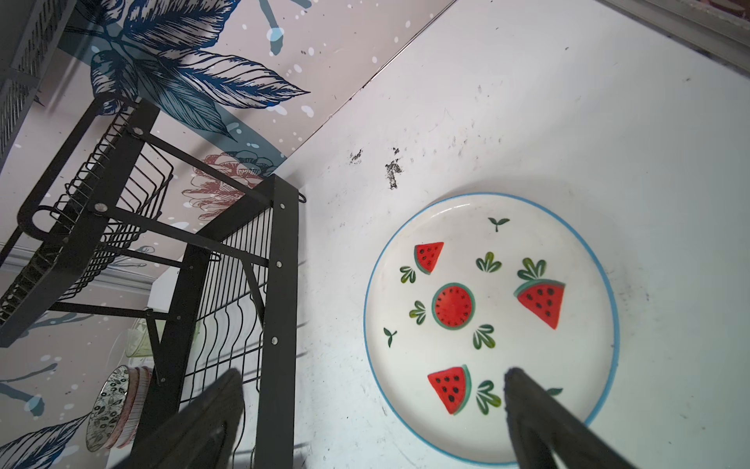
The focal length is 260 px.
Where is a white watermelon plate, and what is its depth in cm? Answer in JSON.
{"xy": [486, 320], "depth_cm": 22.7}
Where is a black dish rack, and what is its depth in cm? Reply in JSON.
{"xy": [279, 259], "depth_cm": 36.8}
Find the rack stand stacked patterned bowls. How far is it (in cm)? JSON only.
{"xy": [111, 406], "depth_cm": 47.5}
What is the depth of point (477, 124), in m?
0.323
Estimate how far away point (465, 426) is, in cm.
20.4
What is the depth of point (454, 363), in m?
0.229
